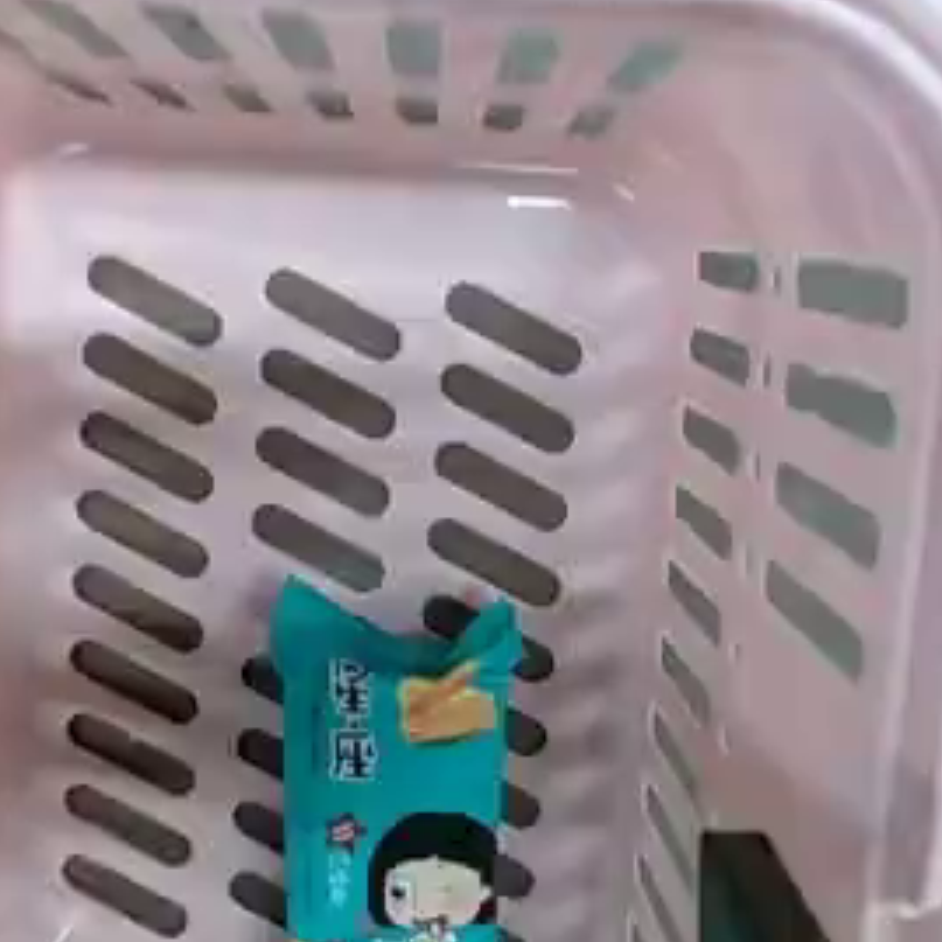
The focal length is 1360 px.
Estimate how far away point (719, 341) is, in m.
0.267
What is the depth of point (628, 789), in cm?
31.5
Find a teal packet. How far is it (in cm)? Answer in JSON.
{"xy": [393, 723], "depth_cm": 28.4}
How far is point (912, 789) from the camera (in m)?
0.172
